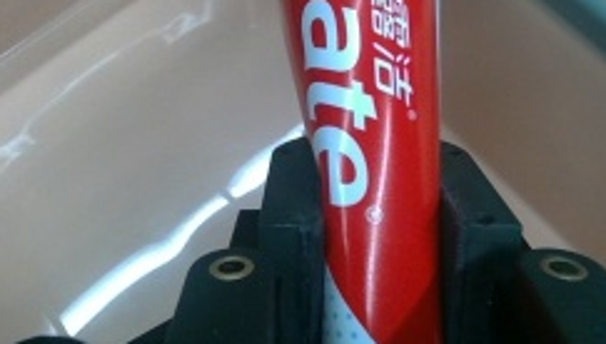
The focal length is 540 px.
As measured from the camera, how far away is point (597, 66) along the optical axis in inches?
4.98

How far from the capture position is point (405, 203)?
79mm

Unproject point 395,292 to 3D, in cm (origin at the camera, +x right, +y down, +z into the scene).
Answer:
(1.3, 1.8, 7.9)

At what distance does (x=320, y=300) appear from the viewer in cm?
8.1

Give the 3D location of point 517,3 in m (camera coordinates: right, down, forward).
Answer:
(0.054, -0.042, 0.133)

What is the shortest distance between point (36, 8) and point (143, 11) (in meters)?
0.040

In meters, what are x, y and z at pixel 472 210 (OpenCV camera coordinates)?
(0.024, 0.006, 0.078)

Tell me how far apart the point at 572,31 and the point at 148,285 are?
0.152 m

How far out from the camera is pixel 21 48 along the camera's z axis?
8.42 inches

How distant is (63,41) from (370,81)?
0.584ft

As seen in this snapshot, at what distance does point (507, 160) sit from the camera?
0.183 metres

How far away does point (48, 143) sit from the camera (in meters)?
0.204

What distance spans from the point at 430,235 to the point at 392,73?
0.025 m

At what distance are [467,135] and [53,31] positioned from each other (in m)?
0.167

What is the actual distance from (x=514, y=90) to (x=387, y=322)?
0.103 m

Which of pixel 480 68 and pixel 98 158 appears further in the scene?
pixel 98 158

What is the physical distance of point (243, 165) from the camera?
0.655 ft

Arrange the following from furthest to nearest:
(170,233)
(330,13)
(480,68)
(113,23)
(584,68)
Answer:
(113,23) > (170,233) > (480,68) > (584,68) > (330,13)

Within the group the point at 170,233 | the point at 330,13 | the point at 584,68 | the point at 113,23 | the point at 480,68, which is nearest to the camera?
the point at 330,13

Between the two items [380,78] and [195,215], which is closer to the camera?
[380,78]

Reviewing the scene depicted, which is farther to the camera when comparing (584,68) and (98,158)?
(98,158)

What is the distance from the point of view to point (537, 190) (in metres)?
0.180

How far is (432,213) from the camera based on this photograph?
8.2cm
